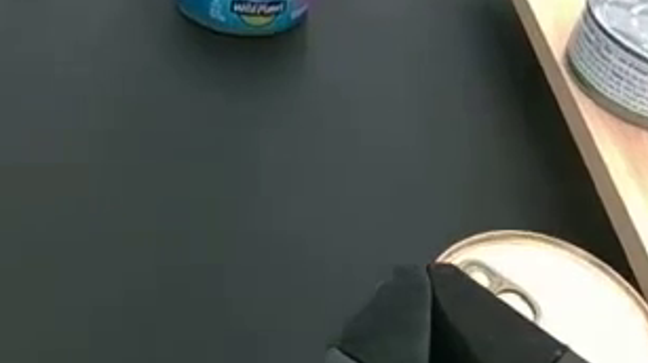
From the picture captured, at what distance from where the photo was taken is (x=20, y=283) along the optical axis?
0.832 feet

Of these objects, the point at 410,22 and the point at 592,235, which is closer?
the point at 592,235

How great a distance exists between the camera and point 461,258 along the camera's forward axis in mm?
237

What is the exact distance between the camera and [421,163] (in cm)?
32.8

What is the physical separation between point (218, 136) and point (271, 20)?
0.290ft

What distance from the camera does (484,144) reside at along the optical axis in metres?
0.344

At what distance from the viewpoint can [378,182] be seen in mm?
315

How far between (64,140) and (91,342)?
0.103m

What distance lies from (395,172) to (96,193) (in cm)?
13.2

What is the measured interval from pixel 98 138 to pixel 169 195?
1.83 inches

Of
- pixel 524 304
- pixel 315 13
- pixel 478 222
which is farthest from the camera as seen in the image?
pixel 315 13

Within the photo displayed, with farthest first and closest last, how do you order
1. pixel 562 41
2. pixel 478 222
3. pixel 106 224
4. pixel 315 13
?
pixel 315 13, pixel 562 41, pixel 478 222, pixel 106 224

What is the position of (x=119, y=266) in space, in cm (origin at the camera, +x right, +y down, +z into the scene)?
(-7.7, 3.2, 26.4)

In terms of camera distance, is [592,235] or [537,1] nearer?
[592,235]

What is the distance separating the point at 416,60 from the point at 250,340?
0.666 feet

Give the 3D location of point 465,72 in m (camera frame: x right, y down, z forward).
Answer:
(0.081, -0.062, 0.387)

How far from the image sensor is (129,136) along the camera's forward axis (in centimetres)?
31.4

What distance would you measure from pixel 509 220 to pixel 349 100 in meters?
0.102

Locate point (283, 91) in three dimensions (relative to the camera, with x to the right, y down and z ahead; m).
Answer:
(-0.020, -0.046, 0.351)

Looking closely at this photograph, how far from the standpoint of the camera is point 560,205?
322 millimetres

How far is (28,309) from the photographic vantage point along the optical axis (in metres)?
0.247

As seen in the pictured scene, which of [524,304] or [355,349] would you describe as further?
[524,304]

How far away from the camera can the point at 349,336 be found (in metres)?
0.079
